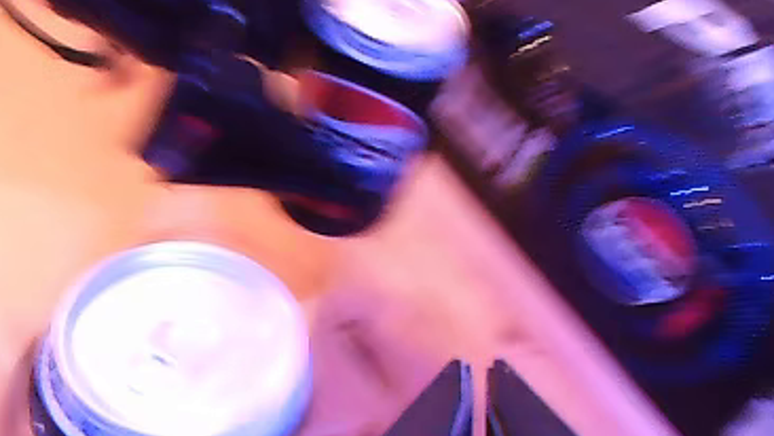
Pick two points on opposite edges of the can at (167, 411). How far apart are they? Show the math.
Actual size ≈ 5.9 cm
Edge pixels: (30, 405), (300, 418)
Size in pixels = √((300 - 30)² + (418 - 405)²) = 270 px
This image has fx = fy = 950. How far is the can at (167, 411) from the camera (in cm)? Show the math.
Distance = focal length · actual size / size in pixels = 950 · 5.9 / 270 = 20.8 cm
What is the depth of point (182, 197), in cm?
54.0
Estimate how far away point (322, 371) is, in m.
0.491
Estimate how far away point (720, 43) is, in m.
0.590
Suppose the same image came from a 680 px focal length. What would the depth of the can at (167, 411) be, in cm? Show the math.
Distance = focal length · actual size / size in pixels = 680 · 5.9 / 270 = 14.9 cm
